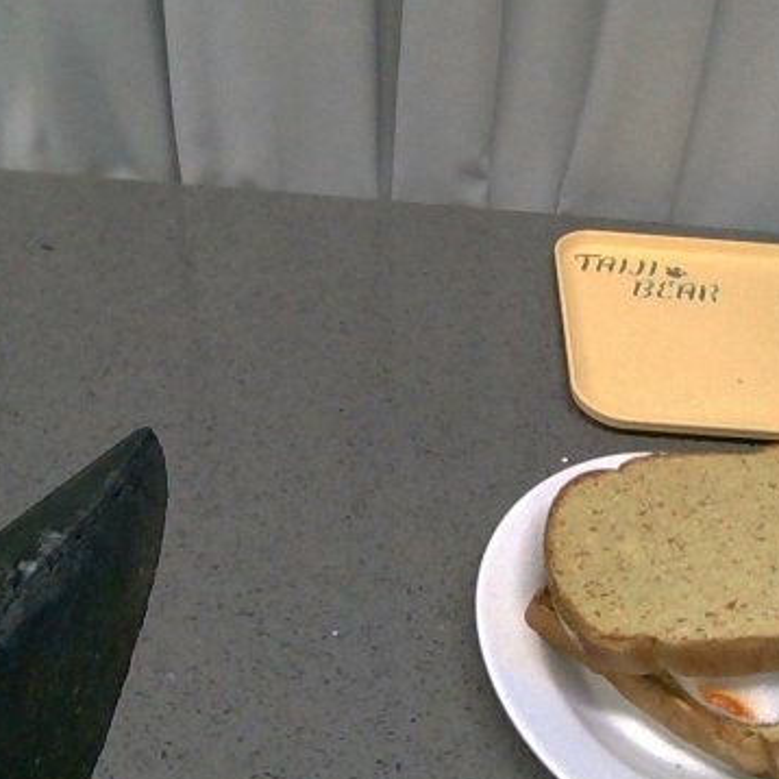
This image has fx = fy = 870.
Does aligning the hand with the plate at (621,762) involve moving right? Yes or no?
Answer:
yes
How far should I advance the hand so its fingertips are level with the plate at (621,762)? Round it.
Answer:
12 centimeters
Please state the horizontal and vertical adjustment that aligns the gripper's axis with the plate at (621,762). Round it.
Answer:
right: 6 centimeters, then down: 25 centimeters
